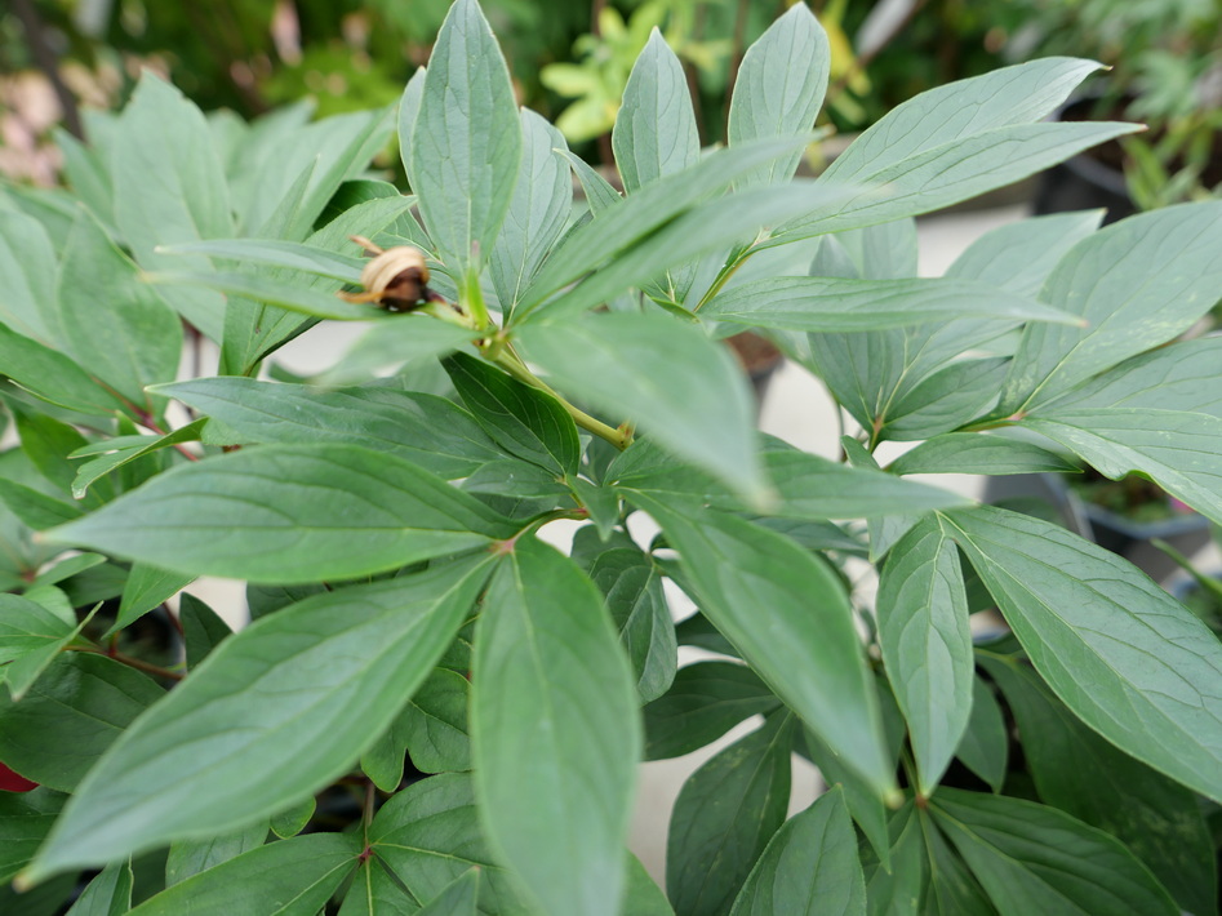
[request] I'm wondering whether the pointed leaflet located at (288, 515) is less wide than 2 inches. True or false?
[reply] true
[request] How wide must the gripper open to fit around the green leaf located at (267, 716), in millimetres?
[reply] 34 millimetres
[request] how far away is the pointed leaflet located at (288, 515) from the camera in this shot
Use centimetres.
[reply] 23.0 centimetres
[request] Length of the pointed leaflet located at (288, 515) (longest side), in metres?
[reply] 0.100 metres
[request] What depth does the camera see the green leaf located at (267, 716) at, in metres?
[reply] 0.215 metres
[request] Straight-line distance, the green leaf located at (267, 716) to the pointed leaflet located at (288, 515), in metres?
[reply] 0.043 metres
